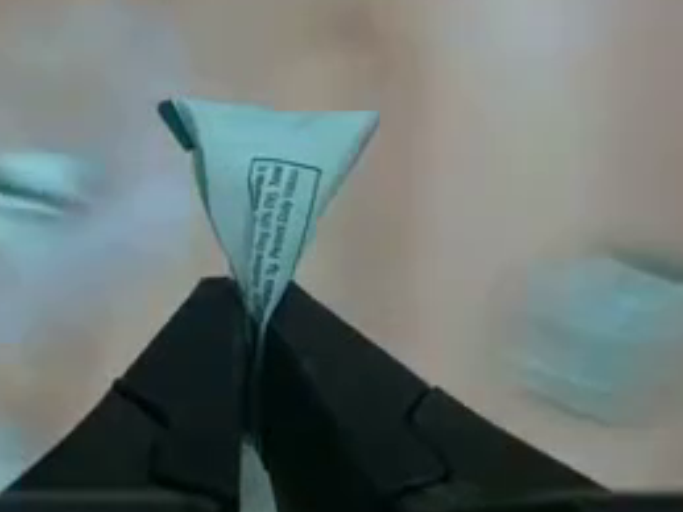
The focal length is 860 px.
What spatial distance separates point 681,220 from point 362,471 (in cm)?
15.5

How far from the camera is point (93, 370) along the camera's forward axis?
262mm

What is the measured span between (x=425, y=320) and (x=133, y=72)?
14.5cm

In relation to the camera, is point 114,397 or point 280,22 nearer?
point 114,397

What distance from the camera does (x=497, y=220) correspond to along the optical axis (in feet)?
0.725

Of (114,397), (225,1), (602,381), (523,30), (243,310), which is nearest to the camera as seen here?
(114,397)

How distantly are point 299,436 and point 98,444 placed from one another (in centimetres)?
2.6

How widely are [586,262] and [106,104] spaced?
0.174m

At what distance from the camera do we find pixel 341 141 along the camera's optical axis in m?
0.112

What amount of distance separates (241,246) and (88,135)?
0.698 ft

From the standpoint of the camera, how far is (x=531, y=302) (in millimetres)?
211

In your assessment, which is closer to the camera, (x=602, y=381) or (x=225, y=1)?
(x=602, y=381)

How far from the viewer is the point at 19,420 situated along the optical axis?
268mm

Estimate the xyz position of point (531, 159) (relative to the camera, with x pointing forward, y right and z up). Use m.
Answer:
(0.222, 0.045, 0.024)

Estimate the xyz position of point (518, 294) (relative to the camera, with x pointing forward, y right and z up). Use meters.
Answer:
(0.212, 0.040, -0.008)

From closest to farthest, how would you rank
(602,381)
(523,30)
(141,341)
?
(602,381), (523,30), (141,341)

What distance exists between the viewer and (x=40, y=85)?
1.043ft

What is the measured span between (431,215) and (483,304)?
2.8 cm

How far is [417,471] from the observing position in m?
0.065

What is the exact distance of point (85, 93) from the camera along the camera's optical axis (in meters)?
0.304

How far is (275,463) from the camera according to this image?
0.316 feet

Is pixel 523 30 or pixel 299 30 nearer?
pixel 523 30

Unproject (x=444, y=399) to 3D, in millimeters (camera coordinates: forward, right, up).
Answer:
(77, 8, -12)
